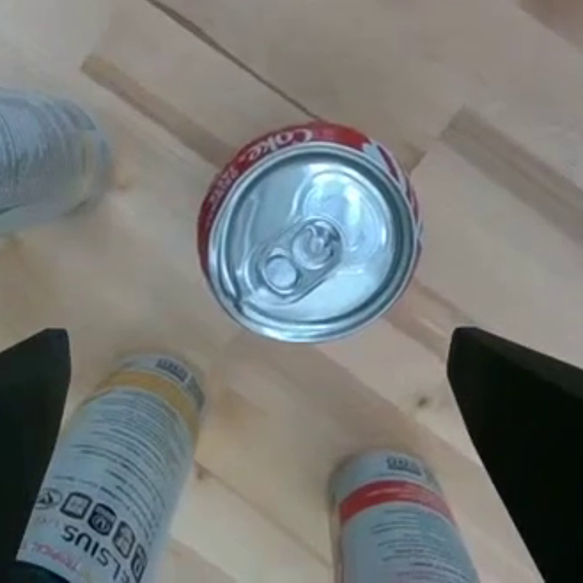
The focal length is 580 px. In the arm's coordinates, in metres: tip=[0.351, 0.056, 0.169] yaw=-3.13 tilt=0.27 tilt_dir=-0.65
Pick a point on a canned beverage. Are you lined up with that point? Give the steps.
Canned beverage: pixel (310, 227)
Going straight down, the gripper lands at: (295, 296)
Offset right in the picture: about 0.003 m
Offset up in the picture: about 0.018 m
Picture right, in the arm's axes = (cos(yaw), sin(yaw)) = (cos(-3.13), sin(-3.13)) = (-1.000, -0.012)
Picture up, in the arm's axes = (-sin(yaw), cos(yaw)) = (0.012, -1.000)
Move = offset right * picture right + offset up * picture up = 0.003 * (-1.000, -0.012) + 0.018 * (0.012, -1.000) = (-0.003, -0.018) m
Target = tip + move = (0.351, 0.056) + (-0.003, -0.018) = (0.348, 0.038) m
Length of the move = sqrt((-0.003)^2 + (-0.018)^2) = 0.018 m
Lined up (within 0.02 m)? 0.018 < 0.02, so yes
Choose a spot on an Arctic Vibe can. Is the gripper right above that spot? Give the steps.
Arctic Vibe can: pixel (396, 539)
Going straight down, the gripper lands at: (295, 296)
Offset right in the picture: about 0.037 m
Offset up in the picture: about -0.111 m
Picture right, in the arm's axes = (cos(yaw), sin(yaw)) = (cos(-3.13), sin(-3.13)) = (-1.000, -0.012)
Picture up, in the arm's axes = (-sin(yaw), cos(yaw)) = (0.012, -1.000)
Move = offset right * picture right + offset up * picture up = 0.037 * (-1.000, -0.012) + (-0.111) * (0.012, -1.000) = (-0.038, 0.111) m
Target = tip + move = (0.351, 0.056) + (-0.038, 0.111) = (0.313, 0.167) m
Length of the move = sqrt((-0.038)^2 + 0.111^2) = 0.117 m
Lined up (within 0.02 m)? 0.117 >= 0.02, so no
